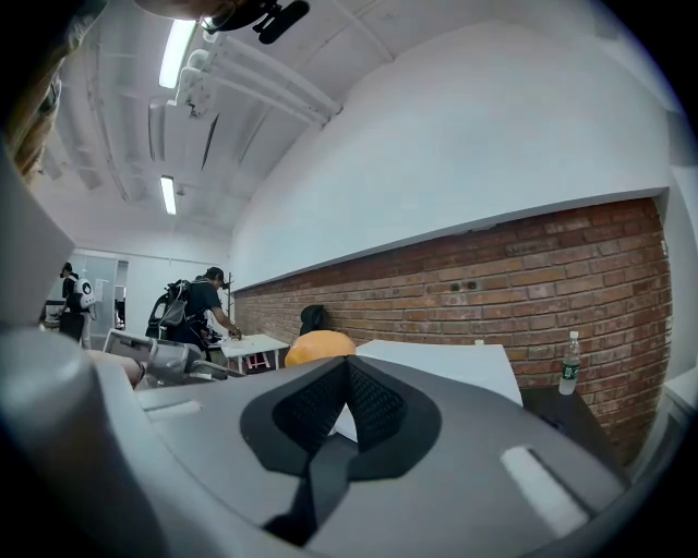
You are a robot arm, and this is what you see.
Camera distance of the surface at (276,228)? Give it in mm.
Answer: 1634 millimetres.
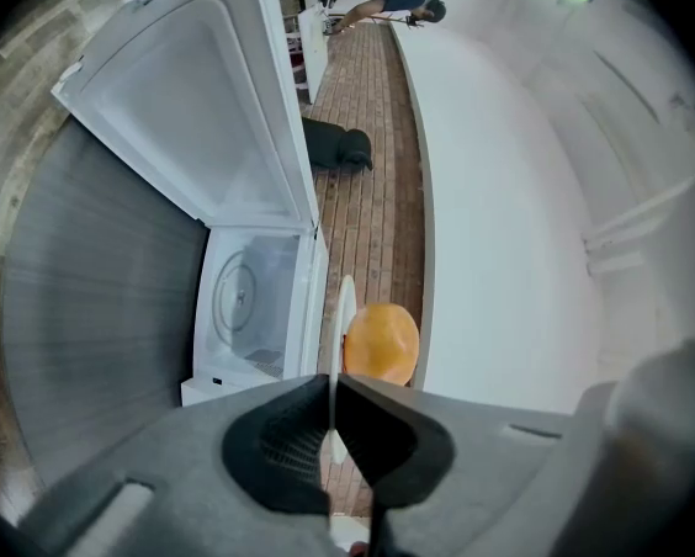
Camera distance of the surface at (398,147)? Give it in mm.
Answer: 973 millimetres.
